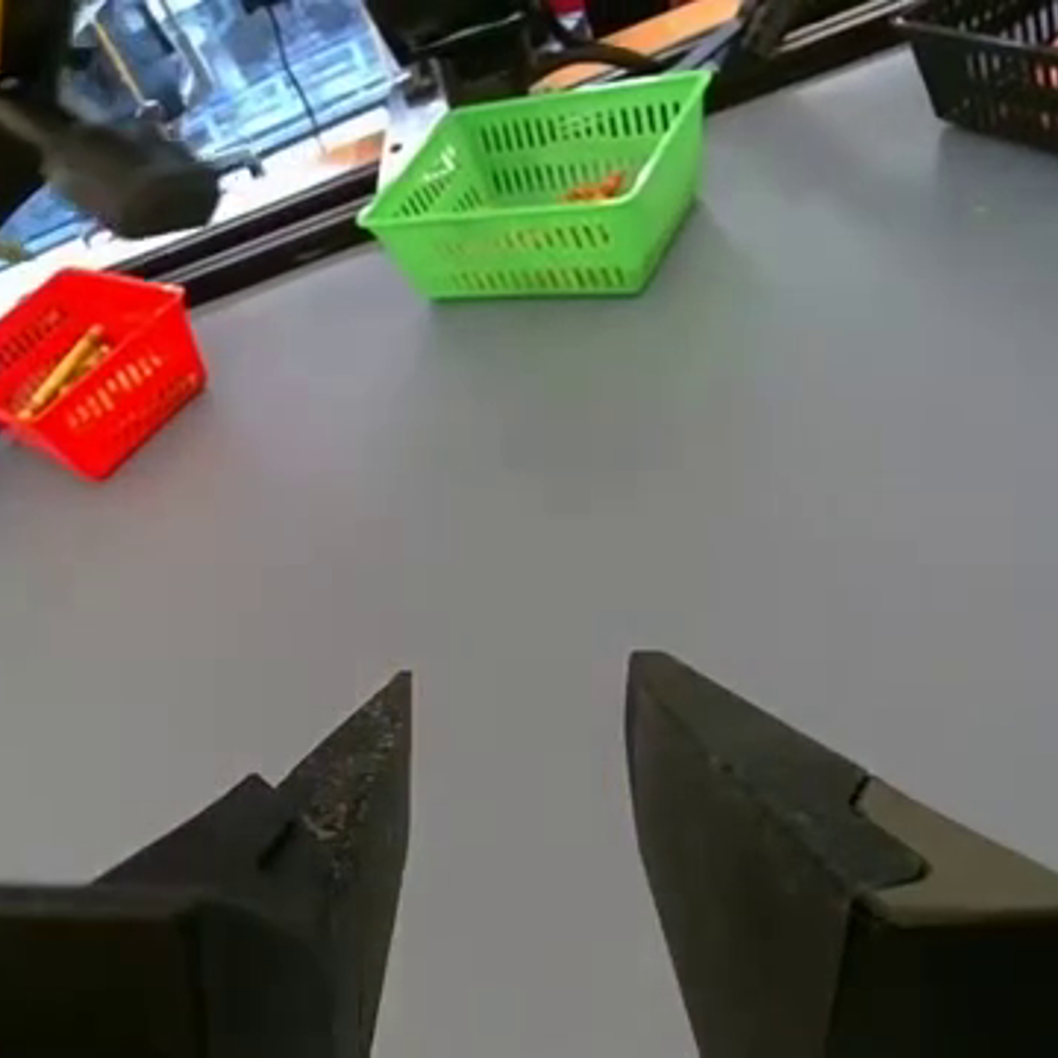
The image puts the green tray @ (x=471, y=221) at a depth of 45 centimeters.
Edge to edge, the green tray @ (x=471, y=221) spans 16 centimeters.
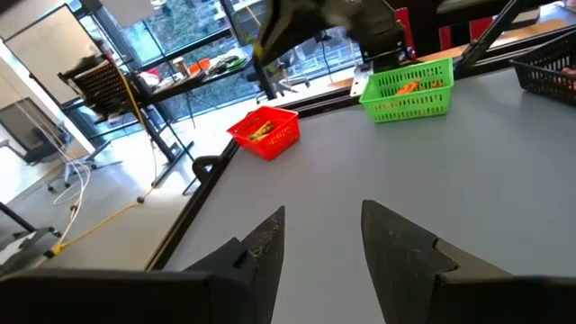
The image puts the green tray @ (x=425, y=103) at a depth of 49 centimeters.
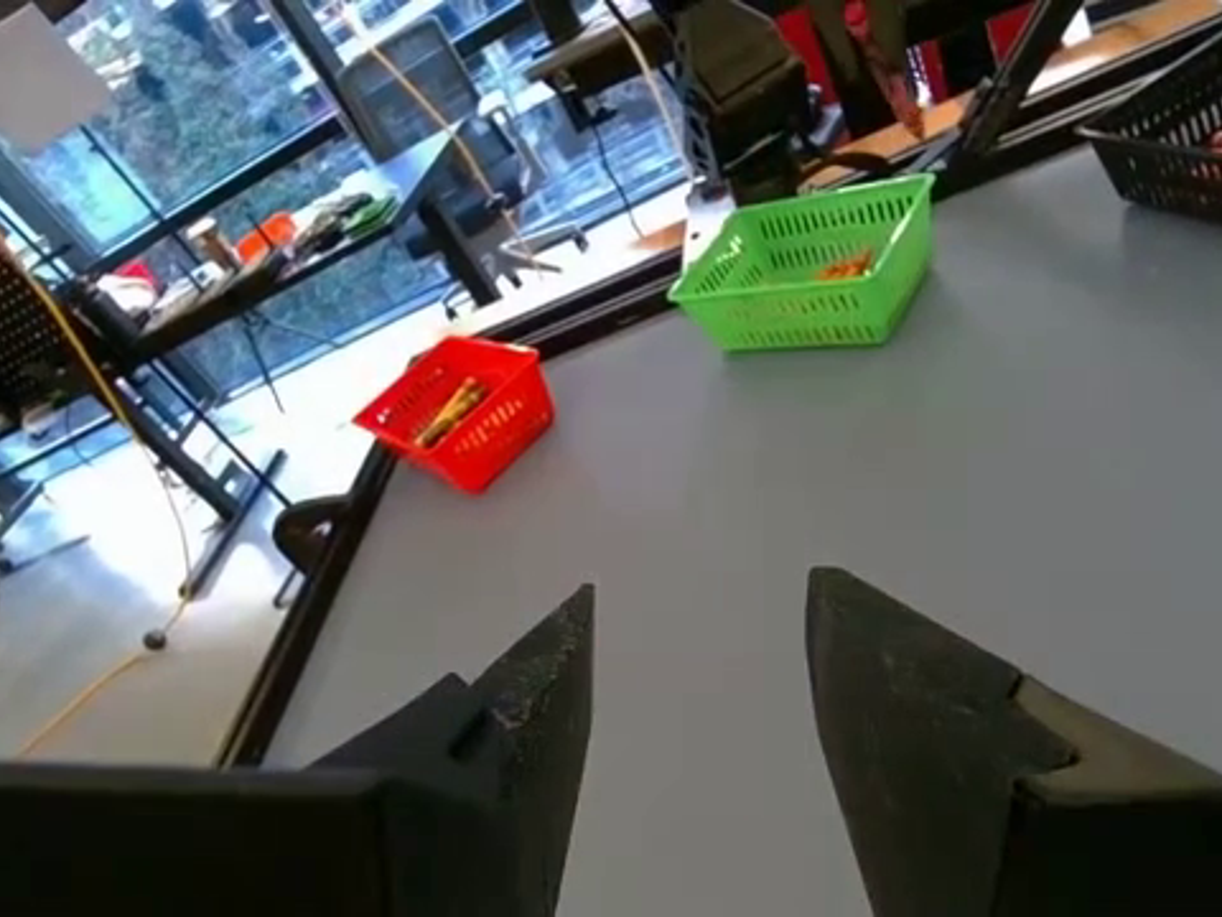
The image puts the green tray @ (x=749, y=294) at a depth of 52 centimeters.
